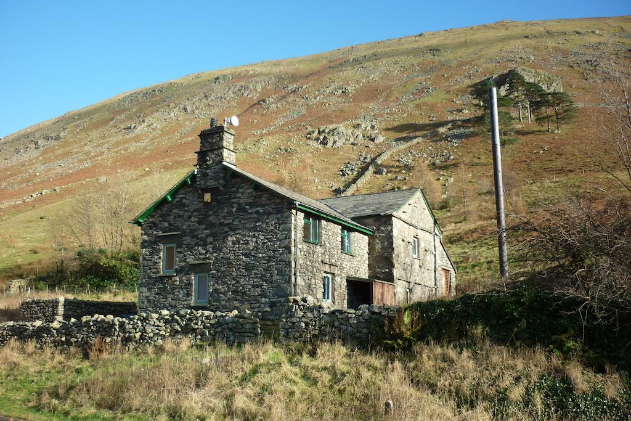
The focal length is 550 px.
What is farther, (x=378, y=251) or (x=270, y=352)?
(x=378, y=251)

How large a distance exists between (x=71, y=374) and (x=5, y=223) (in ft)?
155

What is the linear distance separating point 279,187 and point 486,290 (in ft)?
38.2

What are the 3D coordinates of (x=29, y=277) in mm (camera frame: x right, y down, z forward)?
(-19997, 4659, 38719)

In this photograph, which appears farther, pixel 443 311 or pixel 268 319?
pixel 268 319

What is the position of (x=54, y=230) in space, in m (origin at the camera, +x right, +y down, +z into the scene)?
(-23.65, 1.79, 50.12)

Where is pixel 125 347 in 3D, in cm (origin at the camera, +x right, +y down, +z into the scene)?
(-625, 452, 1817)

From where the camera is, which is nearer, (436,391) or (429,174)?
(436,391)

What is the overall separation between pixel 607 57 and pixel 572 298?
8.24 metres

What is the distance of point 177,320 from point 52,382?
13.7 feet

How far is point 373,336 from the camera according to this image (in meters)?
15.6

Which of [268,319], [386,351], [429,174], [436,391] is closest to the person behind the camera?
[436,391]

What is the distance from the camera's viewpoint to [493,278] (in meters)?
18.2

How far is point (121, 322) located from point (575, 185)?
44.4 meters

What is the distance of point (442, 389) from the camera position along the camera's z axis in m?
12.5

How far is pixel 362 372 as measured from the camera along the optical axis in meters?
13.6

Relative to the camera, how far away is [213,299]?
73.0 ft

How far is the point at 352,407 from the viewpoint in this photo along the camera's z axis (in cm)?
1229

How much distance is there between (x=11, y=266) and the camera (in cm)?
4162

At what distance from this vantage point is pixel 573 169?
195 ft

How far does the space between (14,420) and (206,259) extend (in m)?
10.9

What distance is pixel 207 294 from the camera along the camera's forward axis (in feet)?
74.0

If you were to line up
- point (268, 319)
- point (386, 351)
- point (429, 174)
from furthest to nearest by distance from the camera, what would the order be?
point (429, 174) → point (268, 319) → point (386, 351)
